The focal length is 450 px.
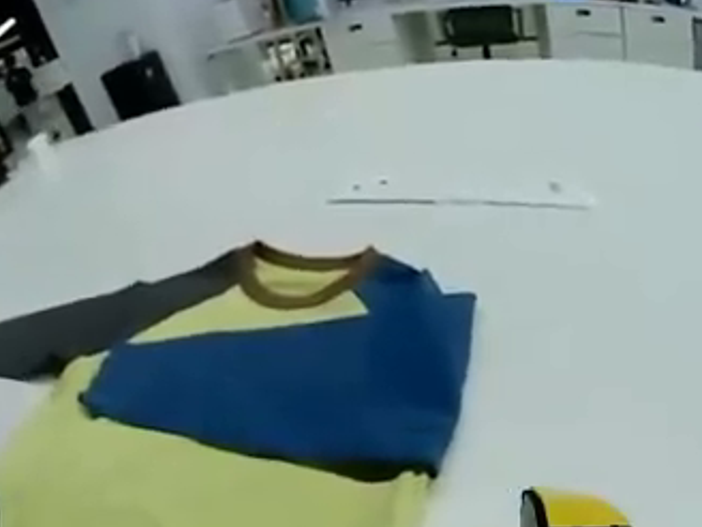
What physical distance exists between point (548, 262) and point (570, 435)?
165 mm

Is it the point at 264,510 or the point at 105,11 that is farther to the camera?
the point at 105,11

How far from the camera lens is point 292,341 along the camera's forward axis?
0.346 metres

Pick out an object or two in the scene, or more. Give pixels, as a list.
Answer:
- white desk [653,279]

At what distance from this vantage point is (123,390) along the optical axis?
328 millimetres

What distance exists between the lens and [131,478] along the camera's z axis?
0.263 m

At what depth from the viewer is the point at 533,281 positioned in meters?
0.350

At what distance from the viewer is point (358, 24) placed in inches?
83.42

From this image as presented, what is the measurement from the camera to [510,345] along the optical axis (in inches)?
11.97

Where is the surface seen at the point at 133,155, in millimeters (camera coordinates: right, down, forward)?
(-482, -256, 928)

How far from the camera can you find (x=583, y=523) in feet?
0.263

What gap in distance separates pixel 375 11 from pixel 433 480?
2301mm

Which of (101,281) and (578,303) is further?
(101,281)

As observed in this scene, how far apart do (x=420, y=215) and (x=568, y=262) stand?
16.1 cm

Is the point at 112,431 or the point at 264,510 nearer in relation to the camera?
the point at 264,510

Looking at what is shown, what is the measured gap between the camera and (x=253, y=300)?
1.307 feet

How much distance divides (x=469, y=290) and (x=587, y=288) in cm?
10.0

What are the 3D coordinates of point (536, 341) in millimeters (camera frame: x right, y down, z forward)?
(134, 52, 302)
